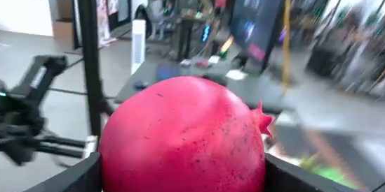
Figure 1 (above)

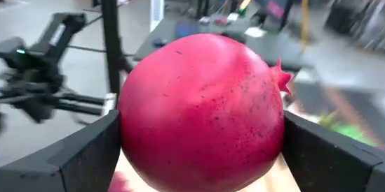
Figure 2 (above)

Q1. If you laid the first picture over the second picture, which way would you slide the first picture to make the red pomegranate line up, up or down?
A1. up

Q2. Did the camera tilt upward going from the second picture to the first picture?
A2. yes

